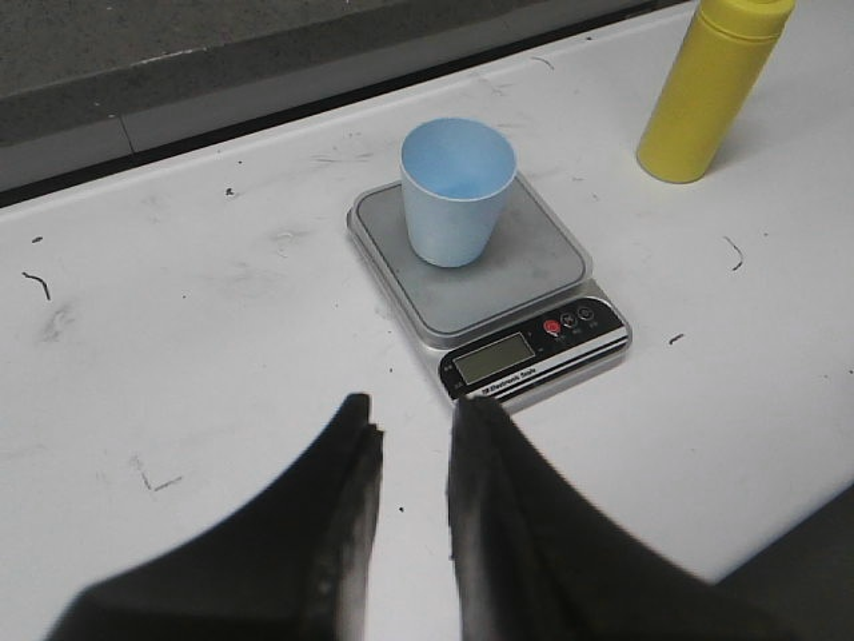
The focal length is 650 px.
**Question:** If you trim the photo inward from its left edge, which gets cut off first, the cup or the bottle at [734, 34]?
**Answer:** the cup

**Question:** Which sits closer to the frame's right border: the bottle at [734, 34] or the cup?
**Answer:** the bottle

